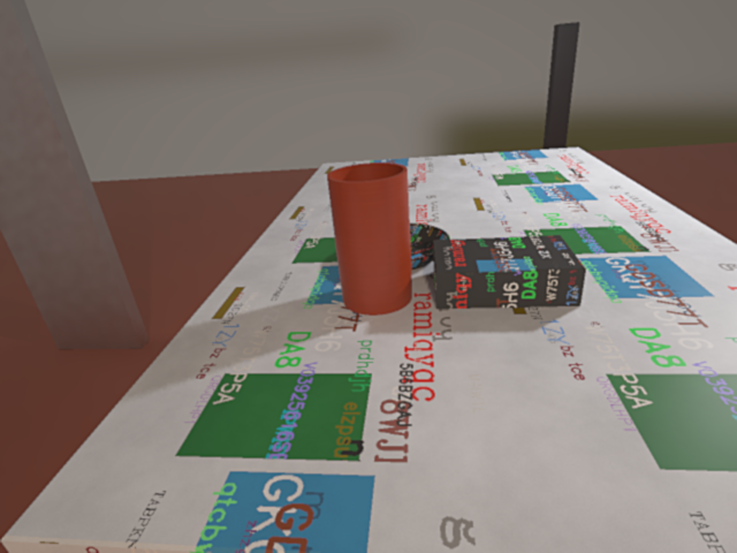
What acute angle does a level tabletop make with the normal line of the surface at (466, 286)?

About 0 degrees.

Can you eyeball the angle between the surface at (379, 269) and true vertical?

About 0 degrees.

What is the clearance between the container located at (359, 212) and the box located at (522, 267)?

About 2.3 centimeters.

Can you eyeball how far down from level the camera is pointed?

About 26 degrees.

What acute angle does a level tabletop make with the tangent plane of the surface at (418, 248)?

About 2 degrees.

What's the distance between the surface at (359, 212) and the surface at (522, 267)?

About 15.9 centimeters.

